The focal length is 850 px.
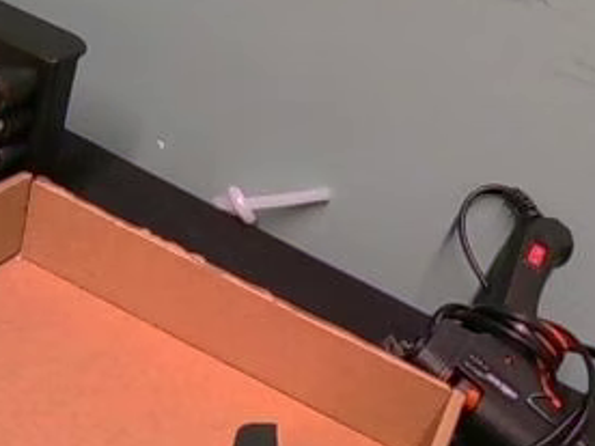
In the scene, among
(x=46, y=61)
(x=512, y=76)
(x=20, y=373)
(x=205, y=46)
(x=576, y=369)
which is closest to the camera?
(x=20, y=373)

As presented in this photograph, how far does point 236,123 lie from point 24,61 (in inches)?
4.83

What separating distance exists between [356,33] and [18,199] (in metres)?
0.17

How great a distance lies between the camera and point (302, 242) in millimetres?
459

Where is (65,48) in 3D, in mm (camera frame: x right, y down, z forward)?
(-94, -72, 364)

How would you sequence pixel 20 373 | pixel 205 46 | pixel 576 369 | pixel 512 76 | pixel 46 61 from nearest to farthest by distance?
pixel 20 373, pixel 46 61, pixel 512 76, pixel 576 369, pixel 205 46

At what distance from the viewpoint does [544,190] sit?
388 mm

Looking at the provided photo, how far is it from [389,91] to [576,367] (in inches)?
6.47

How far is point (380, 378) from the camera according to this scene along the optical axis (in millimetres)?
333

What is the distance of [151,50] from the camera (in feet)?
1.50

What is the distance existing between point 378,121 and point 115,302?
5.82 inches

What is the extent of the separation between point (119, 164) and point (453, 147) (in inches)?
7.23

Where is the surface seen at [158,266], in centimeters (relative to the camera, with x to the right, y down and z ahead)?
(-5.5, 1.7, 35.5)

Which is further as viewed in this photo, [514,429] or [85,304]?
[85,304]

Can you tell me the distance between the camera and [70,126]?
0.50m

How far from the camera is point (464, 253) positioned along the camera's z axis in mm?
419

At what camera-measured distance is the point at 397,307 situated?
426mm

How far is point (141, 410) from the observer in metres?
0.33

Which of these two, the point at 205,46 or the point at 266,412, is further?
the point at 205,46

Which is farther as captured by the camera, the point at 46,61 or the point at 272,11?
the point at 272,11

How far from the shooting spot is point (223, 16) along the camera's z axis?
1.414ft

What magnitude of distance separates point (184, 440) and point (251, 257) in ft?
0.43

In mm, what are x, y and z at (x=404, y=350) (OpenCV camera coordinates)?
(46, 54, 358)
